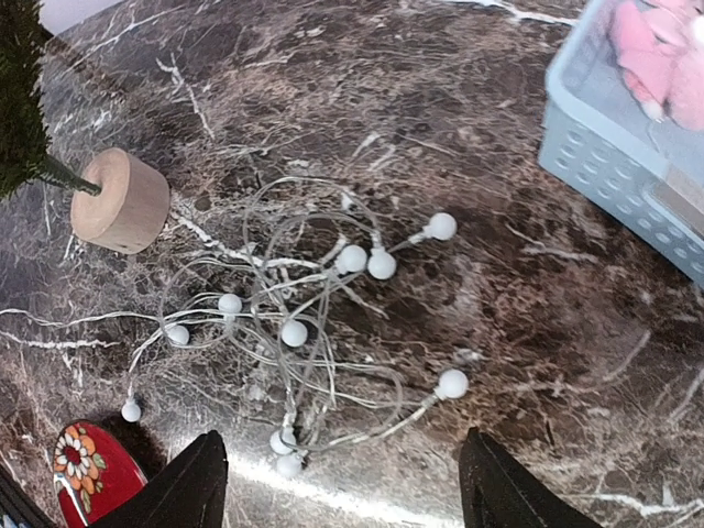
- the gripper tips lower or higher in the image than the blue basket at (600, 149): lower
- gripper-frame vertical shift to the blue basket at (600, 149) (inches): 2.9 up
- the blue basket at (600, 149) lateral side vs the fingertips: right
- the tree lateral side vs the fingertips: left
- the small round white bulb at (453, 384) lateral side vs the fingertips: right
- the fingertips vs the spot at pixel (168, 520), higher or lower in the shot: higher
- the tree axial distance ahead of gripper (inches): 4.7
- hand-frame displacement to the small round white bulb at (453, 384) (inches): 2.4 right, 2.2 down and 3.3 forward
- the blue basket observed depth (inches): 5.6
